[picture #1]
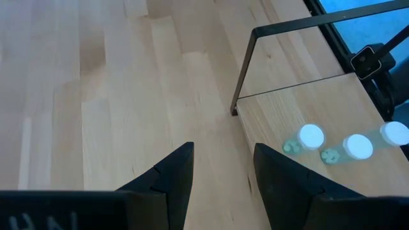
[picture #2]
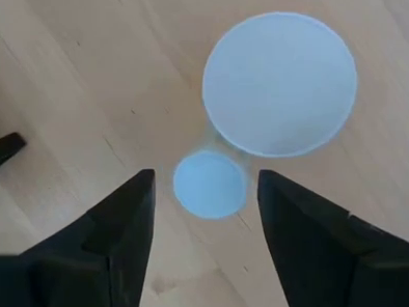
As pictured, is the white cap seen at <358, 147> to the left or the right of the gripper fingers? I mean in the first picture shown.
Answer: Right
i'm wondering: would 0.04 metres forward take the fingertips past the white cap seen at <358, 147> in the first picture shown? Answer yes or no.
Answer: No
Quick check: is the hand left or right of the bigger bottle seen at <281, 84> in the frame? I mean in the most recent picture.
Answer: Left
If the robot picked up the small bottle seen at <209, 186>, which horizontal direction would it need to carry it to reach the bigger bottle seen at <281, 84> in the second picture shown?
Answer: Right
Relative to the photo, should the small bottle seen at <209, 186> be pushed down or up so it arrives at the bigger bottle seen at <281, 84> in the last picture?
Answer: Up
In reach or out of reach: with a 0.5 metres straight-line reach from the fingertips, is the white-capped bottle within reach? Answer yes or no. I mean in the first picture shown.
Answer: Yes
